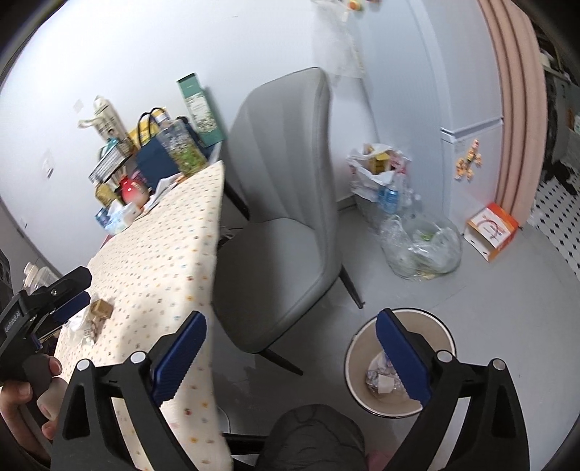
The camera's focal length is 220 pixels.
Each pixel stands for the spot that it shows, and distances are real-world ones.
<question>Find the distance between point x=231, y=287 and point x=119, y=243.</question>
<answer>About 39.1 cm.</answer>
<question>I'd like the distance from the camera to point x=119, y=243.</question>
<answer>About 54.4 cm.</answer>
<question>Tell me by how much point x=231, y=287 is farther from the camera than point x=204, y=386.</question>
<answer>About 46.4 cm.</answer>
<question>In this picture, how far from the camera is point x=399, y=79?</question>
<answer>About 57.9 cm.</answer>
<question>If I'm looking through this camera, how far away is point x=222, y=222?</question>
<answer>About 125.0 cm.</answer>
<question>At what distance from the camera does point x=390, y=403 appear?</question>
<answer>About 45.5 cm.</answer>
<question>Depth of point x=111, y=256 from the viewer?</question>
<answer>About 51.8 cm.</answer>
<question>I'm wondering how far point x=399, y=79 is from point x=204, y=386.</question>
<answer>About 101.2 cm.</answer>
